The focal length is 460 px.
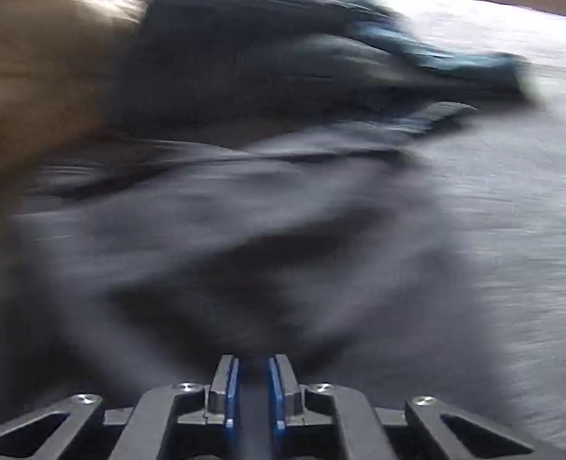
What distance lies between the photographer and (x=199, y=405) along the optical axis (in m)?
0.095

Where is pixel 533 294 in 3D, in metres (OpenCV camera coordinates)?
(0.118, 0.028, 0.193)

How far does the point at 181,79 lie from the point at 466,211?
0.751 feet

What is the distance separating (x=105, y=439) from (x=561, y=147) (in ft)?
1.147

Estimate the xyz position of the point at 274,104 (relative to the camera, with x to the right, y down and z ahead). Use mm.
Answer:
(-6, -97, 349)

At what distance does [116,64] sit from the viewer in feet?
1.072

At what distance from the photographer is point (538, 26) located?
0.617m

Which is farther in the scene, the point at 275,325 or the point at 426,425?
the point at 275,325

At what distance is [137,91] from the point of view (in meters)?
0.335

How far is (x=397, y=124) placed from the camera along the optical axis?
0.328 metres

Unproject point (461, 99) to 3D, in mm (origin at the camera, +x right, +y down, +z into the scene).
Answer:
(157, -116, 373)

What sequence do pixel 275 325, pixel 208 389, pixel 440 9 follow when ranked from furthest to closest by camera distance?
pixel 440 9, pixel 275 325, pixel 208 389

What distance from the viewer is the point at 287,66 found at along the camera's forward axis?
345mm

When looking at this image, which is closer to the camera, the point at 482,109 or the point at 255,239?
the point at 255,239

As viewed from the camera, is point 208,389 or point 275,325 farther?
point 275,325

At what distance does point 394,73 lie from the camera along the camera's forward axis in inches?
14.31

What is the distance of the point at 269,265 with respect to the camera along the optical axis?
0.169 metres

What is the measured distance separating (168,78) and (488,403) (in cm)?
30.9

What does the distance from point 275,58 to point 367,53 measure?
82 mm

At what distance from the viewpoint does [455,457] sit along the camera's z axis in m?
0.065

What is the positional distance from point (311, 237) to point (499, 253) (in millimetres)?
105

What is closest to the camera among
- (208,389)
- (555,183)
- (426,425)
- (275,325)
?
(426,425)

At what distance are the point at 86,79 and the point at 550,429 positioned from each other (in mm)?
420
